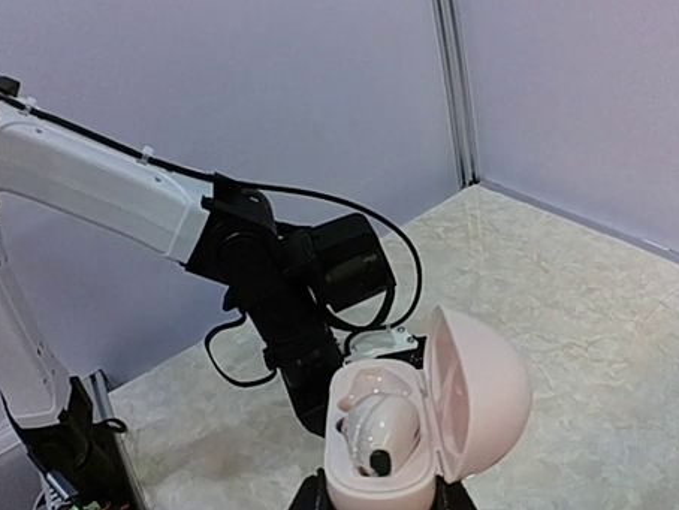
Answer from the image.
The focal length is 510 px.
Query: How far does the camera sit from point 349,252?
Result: approximately 16 inches
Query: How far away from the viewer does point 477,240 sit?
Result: approximately 30 inches
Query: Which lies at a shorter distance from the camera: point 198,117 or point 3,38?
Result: point 3,38
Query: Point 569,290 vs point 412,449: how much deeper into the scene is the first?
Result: approximately 21 inches
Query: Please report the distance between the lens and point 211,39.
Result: approximately 24 inches
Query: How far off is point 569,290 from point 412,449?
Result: approximately 24 inches
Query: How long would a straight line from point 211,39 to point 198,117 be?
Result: approximately 4 inches
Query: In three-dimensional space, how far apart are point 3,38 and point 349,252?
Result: approximately 19 inches
